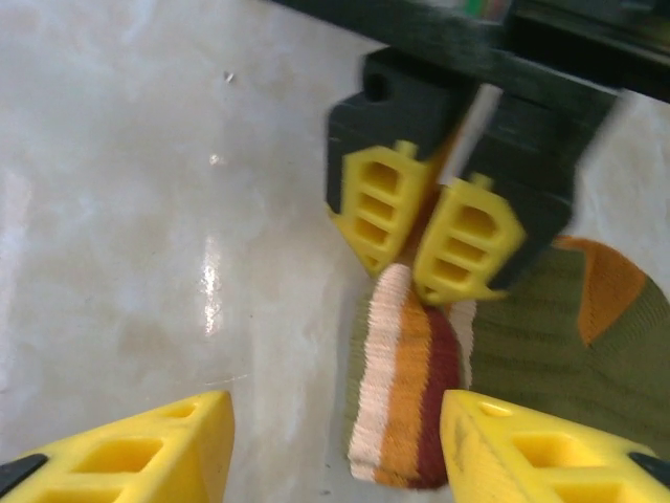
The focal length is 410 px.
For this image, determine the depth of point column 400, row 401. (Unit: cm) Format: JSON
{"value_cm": 11.3}
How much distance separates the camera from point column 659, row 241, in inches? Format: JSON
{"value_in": 8.6}
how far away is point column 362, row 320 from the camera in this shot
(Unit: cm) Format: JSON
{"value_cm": 12.7}
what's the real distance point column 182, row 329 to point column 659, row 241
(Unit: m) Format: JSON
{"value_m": 0.242}
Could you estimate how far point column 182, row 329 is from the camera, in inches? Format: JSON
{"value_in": 5.1}
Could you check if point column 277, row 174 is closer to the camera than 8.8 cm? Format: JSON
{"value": false}
